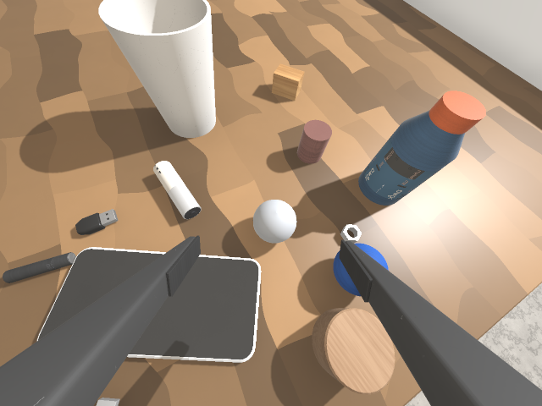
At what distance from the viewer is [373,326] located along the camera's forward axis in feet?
0.478

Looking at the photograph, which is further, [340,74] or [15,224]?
[340,74]

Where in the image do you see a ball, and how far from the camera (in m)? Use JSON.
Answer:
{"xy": [274, 221], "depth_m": 0.172}

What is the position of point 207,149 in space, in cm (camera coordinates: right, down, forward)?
(-7.5, -6.4, 24.8)

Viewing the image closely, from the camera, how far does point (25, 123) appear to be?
0.243m

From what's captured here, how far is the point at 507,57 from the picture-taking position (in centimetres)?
38.6

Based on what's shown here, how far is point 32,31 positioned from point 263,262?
49.8cm

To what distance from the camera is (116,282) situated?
0.169m

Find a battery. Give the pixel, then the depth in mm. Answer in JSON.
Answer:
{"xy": [177, 189], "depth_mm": 200}

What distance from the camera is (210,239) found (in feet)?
0.654

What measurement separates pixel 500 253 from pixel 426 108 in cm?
21.9

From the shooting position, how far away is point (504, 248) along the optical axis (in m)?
0.221

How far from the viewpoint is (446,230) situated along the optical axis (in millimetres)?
225

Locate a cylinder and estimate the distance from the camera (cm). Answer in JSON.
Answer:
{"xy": [354, 349], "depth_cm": 13.9}

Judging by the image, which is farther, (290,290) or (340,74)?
(340,74)

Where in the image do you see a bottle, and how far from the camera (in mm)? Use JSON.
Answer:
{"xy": [420, 148], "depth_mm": 164}

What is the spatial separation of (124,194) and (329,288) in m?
0.220

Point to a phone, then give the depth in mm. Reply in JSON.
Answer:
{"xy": [185, 318], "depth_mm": 162}

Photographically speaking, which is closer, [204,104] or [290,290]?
[290,290]

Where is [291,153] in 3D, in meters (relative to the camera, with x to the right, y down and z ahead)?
(0.025, -0.060, 0.255)

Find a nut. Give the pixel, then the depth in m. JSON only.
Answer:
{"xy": [353, 231], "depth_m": 0.213}

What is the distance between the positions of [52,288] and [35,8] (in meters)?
0.486

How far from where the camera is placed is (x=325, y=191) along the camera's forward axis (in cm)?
23.5
